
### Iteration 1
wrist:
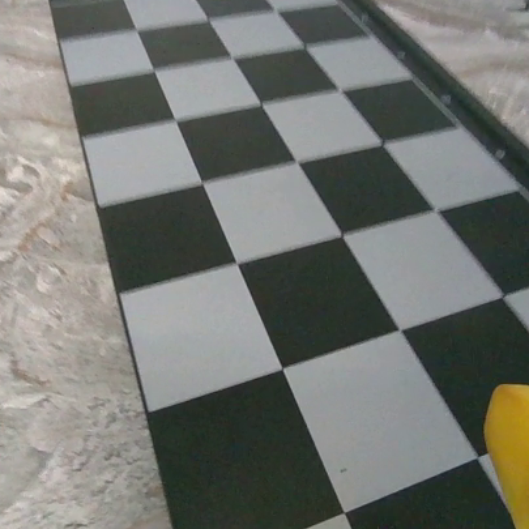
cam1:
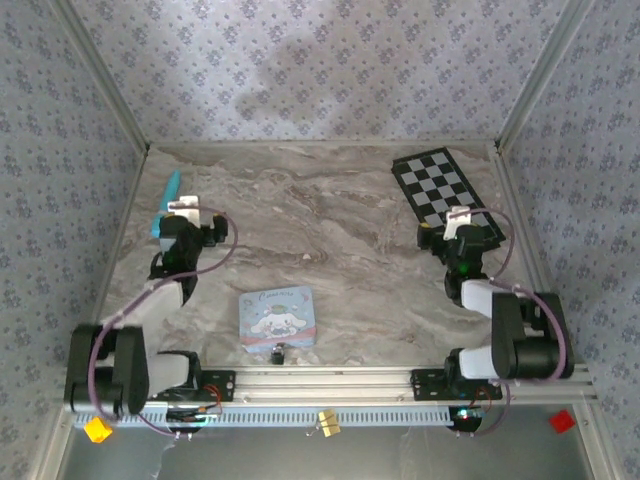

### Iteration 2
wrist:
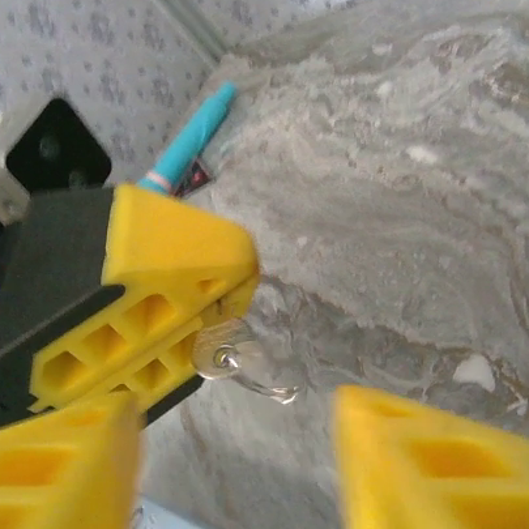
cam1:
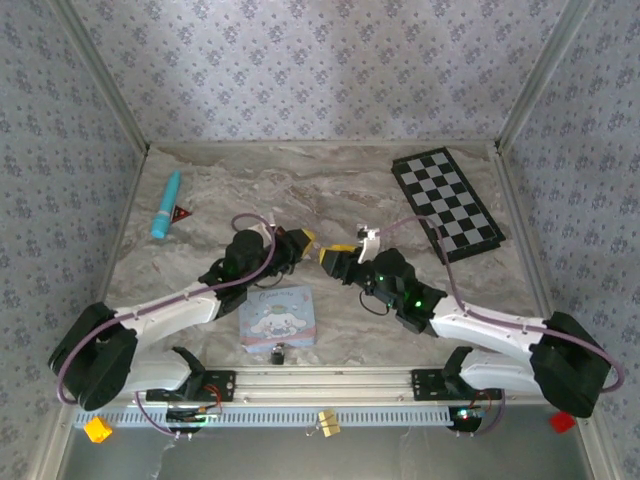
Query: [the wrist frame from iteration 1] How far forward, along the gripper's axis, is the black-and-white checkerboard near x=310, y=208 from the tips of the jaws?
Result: 0.108 meters
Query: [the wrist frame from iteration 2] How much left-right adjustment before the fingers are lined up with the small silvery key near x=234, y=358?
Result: 0.001 meters to the left
